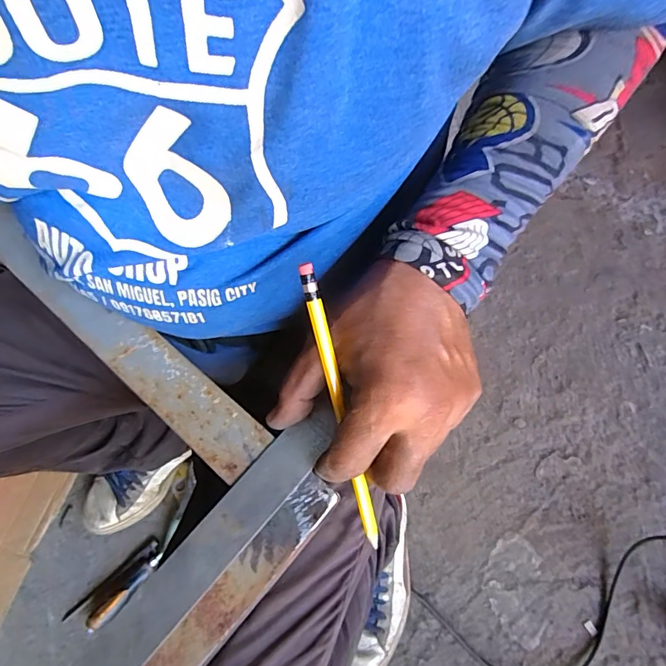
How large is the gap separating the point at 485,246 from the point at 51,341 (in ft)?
1.203

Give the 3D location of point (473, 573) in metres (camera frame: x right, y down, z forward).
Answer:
(0.203, 0.347, 0.653)

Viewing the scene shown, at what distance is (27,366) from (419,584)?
572 mm

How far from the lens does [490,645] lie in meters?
0.615

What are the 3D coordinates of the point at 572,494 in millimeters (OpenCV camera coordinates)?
(362, 245, 685)

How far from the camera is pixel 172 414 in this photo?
0.926 feet

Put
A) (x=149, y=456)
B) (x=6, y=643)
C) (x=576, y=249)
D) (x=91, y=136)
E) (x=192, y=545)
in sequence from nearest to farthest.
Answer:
(x=91, y=136), (x=192, y=545), (x=149, y=456), (x=6, y=643), (x=576, y=249)

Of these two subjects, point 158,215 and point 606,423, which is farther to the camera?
point 606,423

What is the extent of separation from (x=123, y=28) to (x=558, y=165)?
22.7 cm

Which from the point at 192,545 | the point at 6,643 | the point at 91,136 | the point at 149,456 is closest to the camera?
the point at 91,136

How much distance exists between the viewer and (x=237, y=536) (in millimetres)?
251

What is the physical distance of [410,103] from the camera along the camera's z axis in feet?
0.585

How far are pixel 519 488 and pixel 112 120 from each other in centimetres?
71.5

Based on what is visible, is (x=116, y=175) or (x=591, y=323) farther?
(x=591, y=323)

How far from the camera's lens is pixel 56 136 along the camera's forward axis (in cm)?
18.4

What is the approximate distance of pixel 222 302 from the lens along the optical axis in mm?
261

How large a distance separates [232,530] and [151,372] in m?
0.112

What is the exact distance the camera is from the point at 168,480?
72.1cm

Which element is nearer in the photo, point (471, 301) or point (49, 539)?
point (471, 301)

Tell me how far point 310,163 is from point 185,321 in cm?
13.5

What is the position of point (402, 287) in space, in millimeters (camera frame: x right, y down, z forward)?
(36, -24, 237)

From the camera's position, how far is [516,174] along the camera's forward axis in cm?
25.1

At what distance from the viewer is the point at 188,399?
286mm
